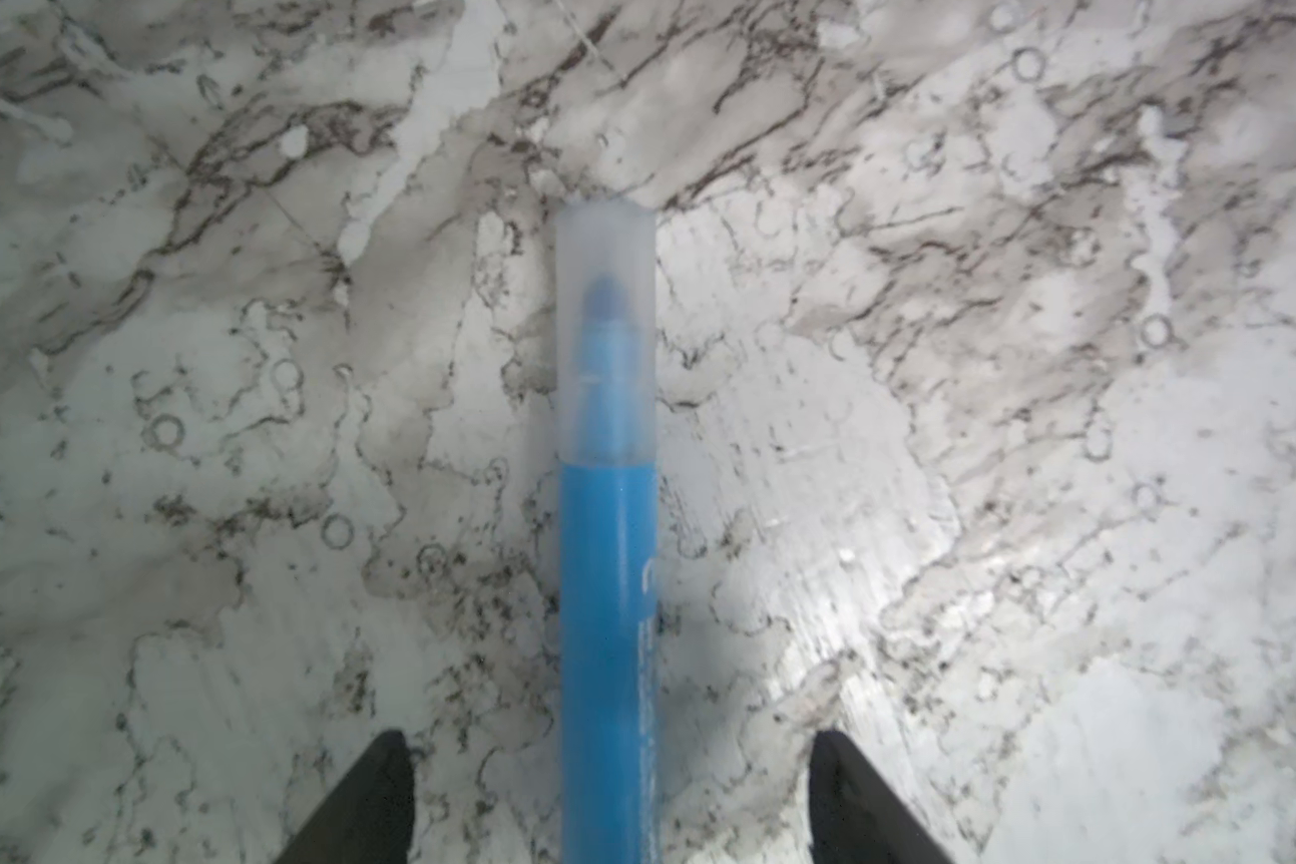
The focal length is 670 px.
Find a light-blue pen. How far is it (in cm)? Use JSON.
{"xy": [585, 434], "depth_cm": 9.9}
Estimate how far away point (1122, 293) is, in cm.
11.3
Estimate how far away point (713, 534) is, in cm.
11.2
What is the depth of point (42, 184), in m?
0.10
